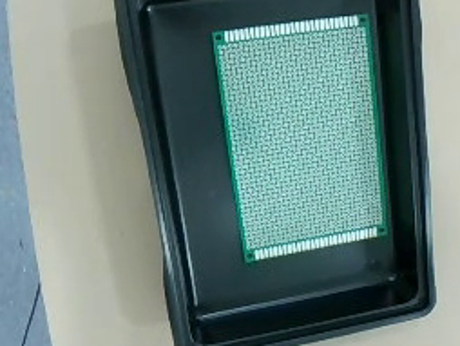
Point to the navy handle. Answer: I don't see the navy handle anywhere in the frame.
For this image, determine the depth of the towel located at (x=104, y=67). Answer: I don't see the towel anywhere in the frame.
